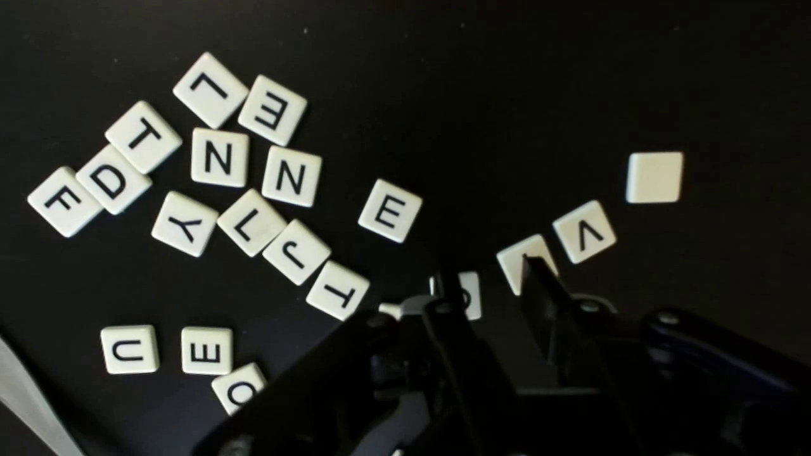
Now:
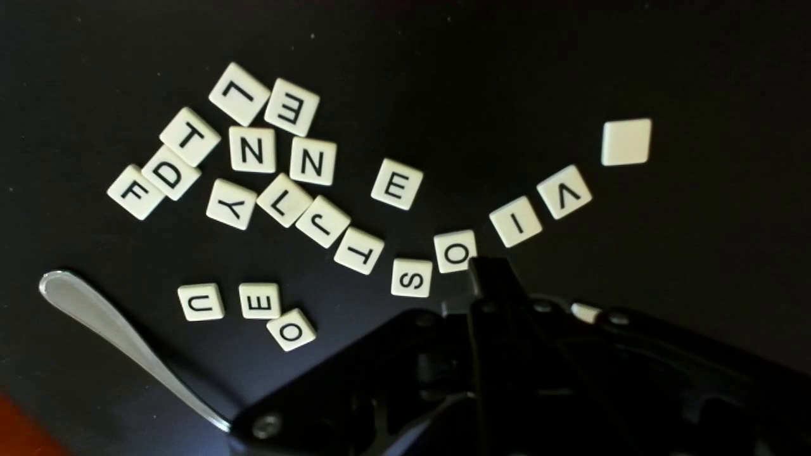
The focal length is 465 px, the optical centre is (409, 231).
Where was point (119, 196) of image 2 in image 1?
[42, 204]
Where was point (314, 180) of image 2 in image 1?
[291, 199]
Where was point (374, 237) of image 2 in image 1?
[358, 274]
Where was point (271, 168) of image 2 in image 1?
[240, 182]
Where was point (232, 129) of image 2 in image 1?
[197, 131]
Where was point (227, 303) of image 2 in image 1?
[164, 351]
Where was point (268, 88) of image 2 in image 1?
[247, 86]
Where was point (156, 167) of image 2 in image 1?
[96, 171]
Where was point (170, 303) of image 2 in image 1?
[89, 349]
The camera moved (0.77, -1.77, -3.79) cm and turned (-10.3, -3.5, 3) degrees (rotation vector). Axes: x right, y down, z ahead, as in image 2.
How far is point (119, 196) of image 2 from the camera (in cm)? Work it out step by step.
Match in image 1: (42, 204)
Lens distortion: small
With the camera's turn undone = (42, 204) rotated by (10.3, 3.5, -3) degrees = (75, 140)
Disparity in y = 140 - 196 = -56 px
Pixels from centre = 140 - 231 = -91 px
Depth = (focal length * move down - pixels from centre * move ahead) / disparity = (465 * (-1.77) - (-91) * (-3.79)) / (-56) = (-823.05 - 344.89) / (-56) = -1167.94 / (-56) = 20.9 cm
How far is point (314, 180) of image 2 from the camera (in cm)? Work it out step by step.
Match in image 1: (291, 199)
Lens distortion: small
With the camera's turn undone = (291, 199) rotated by (10.3, 3.5, -3) degrees = (314, 120)
Disparity in y = 120 - 180 = -60 px
Pixels from centre = 120 - 231 = -111 px
Depth = (focal length * move down - pixels from centre * move ahead) / disparity = (465 * (-1.77) - (-111) * (-3.79)) / (-60) = (-823.05 - 420.69) / (-60) = -1243.74 / (-60) = 20.7 cm
